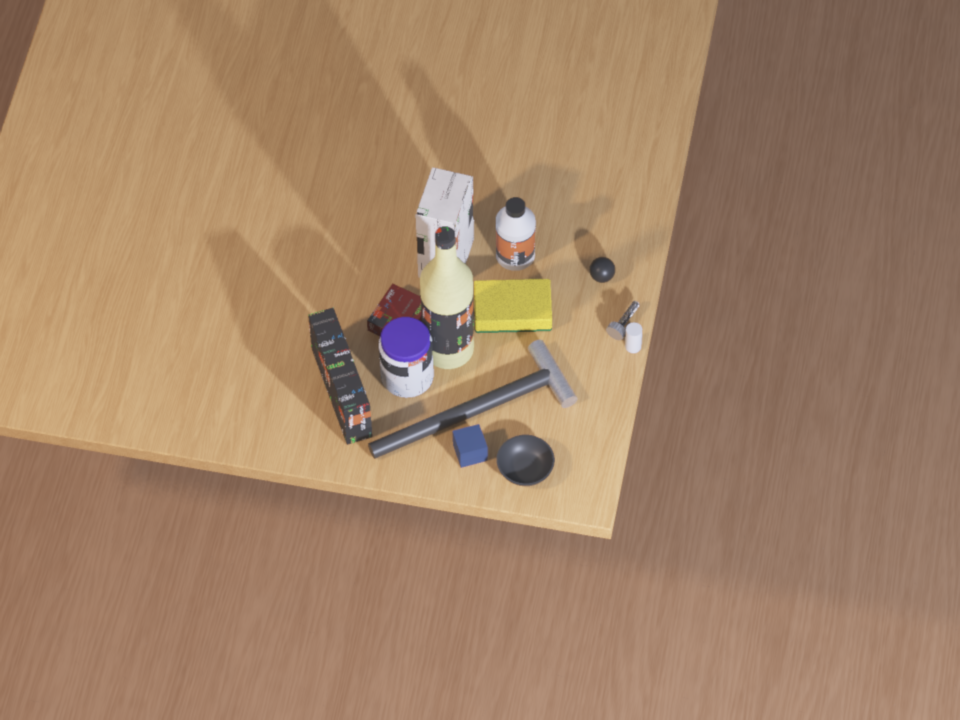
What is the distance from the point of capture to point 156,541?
215.49 inches

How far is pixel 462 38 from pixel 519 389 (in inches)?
26.41

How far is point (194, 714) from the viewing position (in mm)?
5300

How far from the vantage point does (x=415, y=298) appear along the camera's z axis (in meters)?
4.726

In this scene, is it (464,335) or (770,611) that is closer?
(464,335)

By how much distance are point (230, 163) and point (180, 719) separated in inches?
39.31

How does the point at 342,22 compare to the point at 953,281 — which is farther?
the point at 953,281

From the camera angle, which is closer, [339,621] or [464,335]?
[464,335]

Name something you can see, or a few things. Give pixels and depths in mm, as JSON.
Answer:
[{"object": "bottle", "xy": [448, 303], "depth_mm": 4542}, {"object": "bolt", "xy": [618, 327], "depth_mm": 4699}]

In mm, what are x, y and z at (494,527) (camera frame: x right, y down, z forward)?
(25, 291, 5483)

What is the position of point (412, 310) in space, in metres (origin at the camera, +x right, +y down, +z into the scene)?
(-0.101, -0.074, 4.715)

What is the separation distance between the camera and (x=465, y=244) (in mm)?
4752

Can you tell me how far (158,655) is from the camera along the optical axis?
5.358 metres

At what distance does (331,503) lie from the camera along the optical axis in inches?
216.95

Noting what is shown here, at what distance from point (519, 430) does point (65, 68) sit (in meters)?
0.975

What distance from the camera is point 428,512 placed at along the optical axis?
216.52 inches

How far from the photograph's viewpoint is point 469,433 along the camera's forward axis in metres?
4.589

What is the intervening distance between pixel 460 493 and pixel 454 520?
0.911 meters
